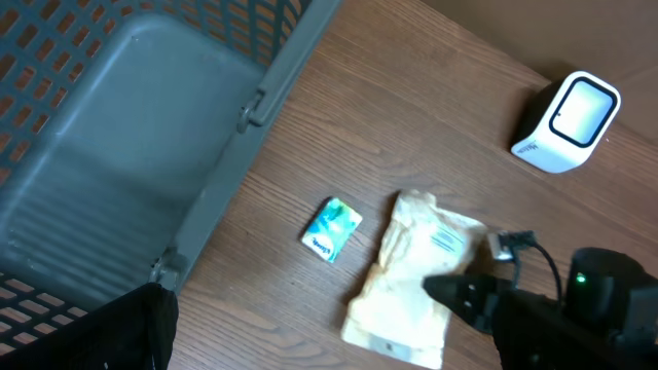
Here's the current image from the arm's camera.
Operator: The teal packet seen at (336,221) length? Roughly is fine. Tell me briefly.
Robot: I'd guess 7 cm.
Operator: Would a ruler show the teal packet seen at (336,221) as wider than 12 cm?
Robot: Nope.
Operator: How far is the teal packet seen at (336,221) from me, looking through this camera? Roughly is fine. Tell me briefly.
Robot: 44 cm or so.
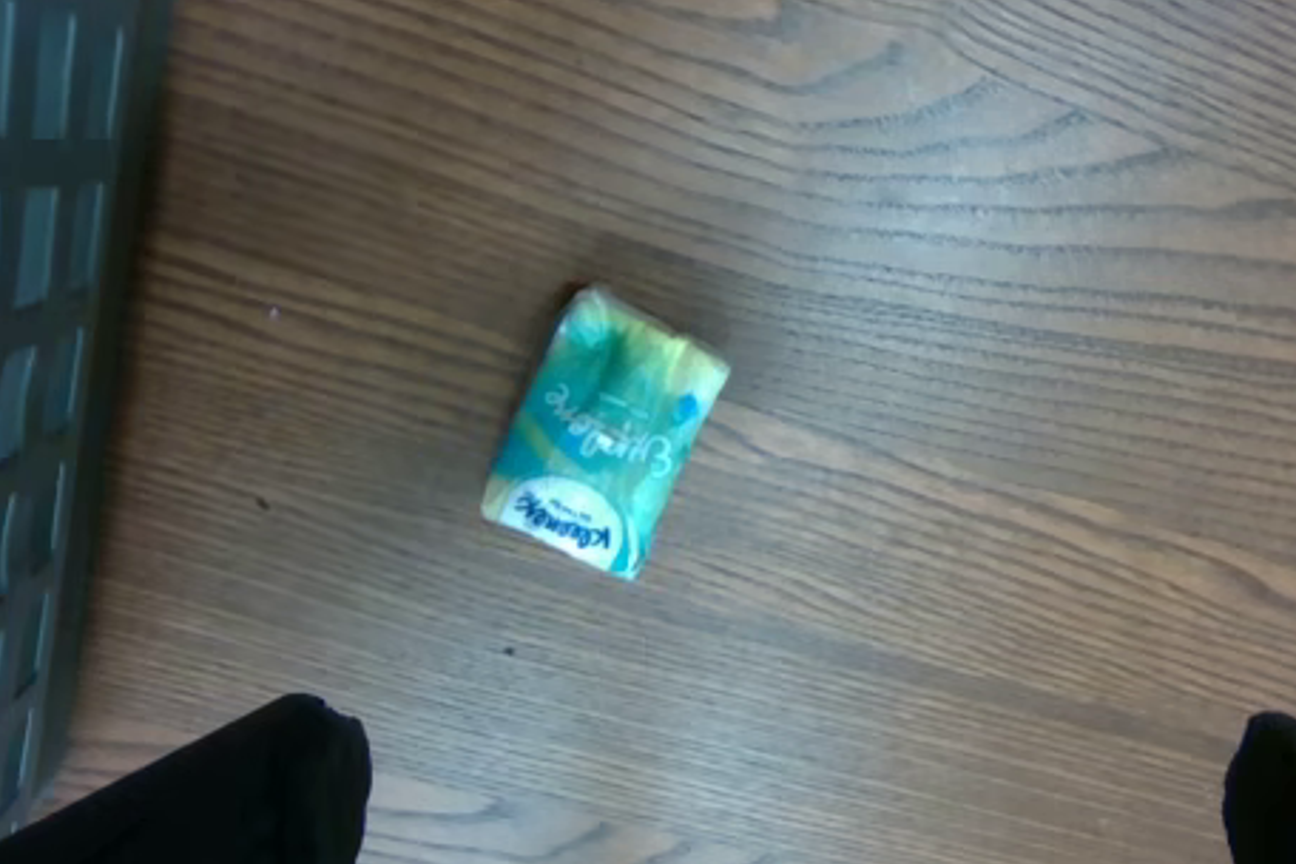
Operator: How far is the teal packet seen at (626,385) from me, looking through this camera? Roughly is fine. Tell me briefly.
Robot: 26 cm or so.
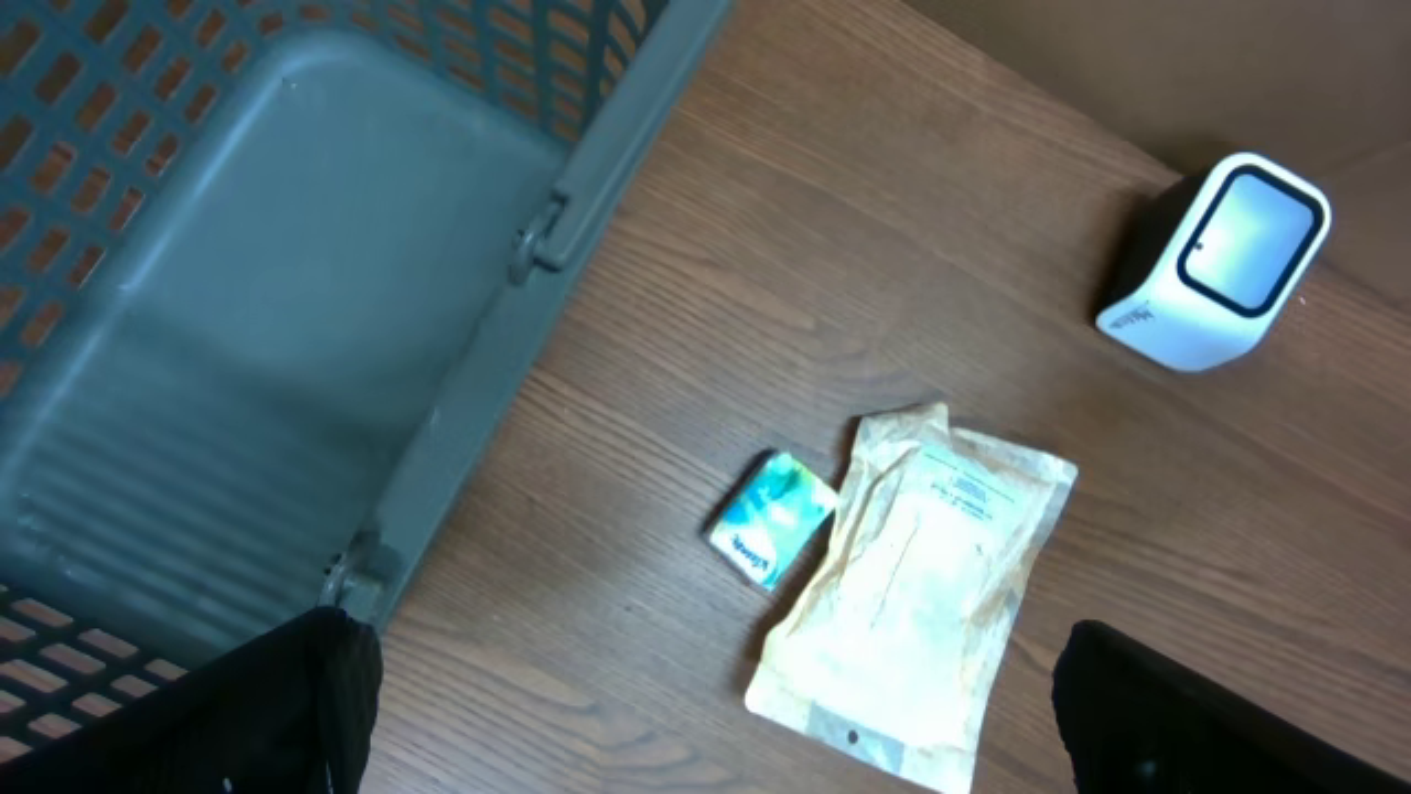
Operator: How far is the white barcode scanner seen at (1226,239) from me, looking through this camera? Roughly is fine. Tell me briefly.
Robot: 46 cm or so.
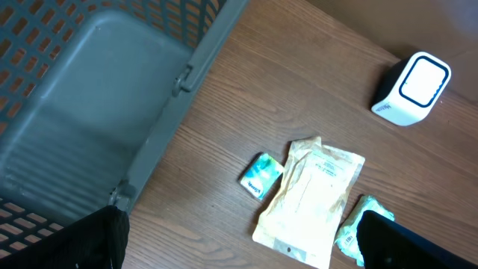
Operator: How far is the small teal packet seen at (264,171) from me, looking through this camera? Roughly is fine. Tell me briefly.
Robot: 44 cm or so.
